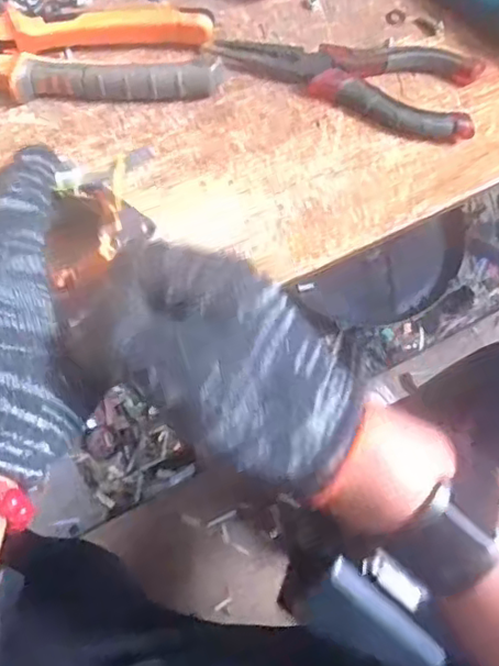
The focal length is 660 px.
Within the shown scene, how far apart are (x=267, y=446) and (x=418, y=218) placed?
18.2 centimetres

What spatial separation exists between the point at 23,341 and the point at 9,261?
3.6 centimetres

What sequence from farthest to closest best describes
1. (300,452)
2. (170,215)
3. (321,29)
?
(321,29), (170,215), (300,452)

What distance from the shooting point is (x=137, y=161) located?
1.245 feet

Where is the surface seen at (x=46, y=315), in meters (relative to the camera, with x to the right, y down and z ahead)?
(-0.090, -0.008, 0.292)

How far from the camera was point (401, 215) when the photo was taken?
373 mm

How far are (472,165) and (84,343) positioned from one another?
242 mm

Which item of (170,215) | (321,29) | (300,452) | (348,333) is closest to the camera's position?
(300,452)

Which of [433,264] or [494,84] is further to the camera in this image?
[433,264]

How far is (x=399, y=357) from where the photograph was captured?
1125mm

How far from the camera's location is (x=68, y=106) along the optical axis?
1.273 ft

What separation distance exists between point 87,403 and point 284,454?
10.5 cm

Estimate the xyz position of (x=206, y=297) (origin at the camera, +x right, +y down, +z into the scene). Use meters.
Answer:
(-0.018, -0.014, 0.266)

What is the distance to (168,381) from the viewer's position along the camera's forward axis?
0.829 ft

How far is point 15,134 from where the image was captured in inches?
14.99

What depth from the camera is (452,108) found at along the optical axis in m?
0.394

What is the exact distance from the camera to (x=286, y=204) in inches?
14.72

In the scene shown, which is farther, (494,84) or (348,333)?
(348,333)

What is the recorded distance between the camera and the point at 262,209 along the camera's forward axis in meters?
0.373

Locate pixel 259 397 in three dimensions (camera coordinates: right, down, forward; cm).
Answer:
(0.4, 2.4, 25.2)

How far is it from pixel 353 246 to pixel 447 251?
2.609ft

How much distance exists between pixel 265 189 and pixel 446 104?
0.401 feet

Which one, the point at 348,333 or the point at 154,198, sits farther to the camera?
the point at 348,333
